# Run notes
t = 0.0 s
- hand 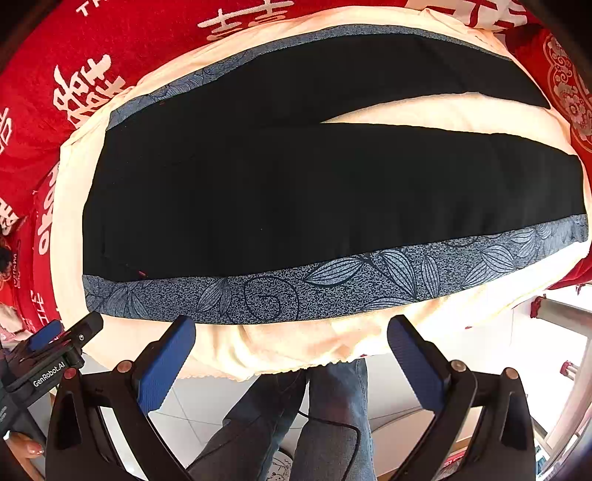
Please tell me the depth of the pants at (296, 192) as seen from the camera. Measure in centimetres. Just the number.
21.2
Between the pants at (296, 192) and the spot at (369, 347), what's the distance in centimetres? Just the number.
17.1
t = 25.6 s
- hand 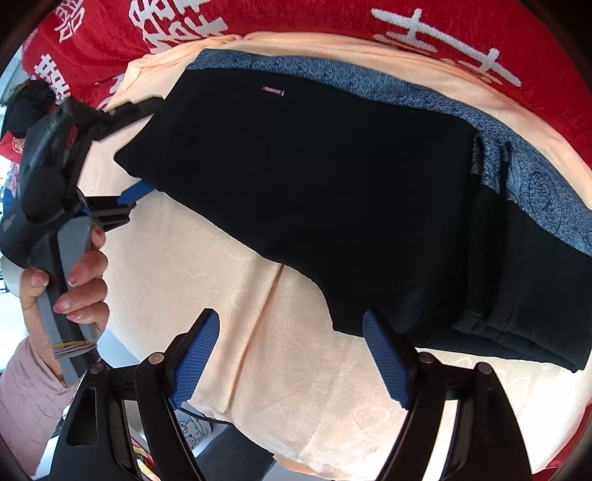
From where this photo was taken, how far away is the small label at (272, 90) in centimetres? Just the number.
18.1
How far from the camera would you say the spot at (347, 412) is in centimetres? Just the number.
16.8
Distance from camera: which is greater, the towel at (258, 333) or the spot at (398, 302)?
towel at (258, 333)
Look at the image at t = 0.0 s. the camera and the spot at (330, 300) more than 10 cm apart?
yes
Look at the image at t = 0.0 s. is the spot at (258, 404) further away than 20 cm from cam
yes
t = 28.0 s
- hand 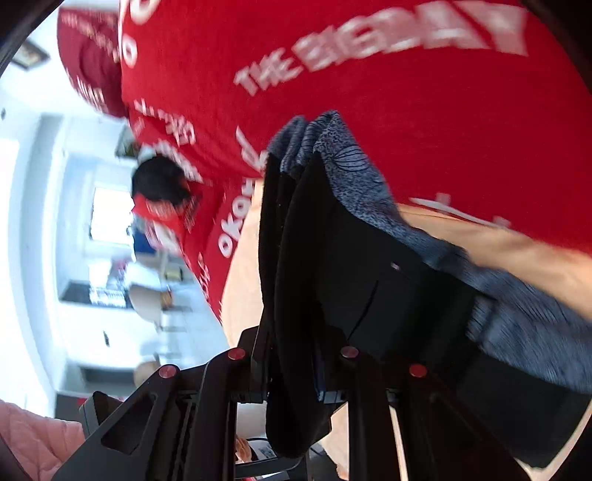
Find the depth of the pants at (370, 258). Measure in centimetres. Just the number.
16.4
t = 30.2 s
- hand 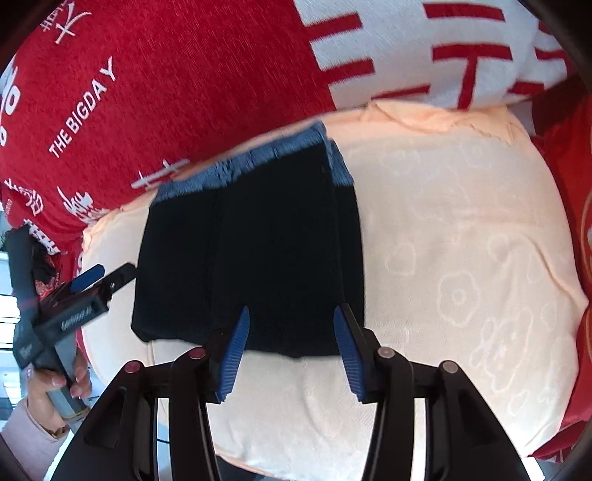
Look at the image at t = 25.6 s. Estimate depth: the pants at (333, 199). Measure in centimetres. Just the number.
16.9
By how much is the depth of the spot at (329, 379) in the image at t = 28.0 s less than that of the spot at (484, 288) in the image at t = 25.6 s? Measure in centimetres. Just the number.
3.5
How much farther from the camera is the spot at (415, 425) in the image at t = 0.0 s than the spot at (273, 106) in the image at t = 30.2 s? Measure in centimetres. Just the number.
44.8
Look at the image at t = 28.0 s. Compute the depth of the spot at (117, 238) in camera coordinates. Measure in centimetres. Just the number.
311.7
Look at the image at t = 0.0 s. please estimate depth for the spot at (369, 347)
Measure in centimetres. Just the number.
21.3
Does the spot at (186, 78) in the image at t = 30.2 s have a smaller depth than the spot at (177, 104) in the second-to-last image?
yes
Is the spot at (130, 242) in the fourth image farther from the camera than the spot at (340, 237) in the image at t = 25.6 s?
yes
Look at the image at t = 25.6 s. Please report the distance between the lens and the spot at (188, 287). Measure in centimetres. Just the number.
21.2
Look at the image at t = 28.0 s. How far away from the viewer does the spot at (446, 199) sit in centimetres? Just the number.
20.9
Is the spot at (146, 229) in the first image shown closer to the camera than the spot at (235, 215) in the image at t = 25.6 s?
no
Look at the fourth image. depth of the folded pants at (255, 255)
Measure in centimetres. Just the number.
19.4
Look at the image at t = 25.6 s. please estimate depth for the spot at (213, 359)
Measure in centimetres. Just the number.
20.9
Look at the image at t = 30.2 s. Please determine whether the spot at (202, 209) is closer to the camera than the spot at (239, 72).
no
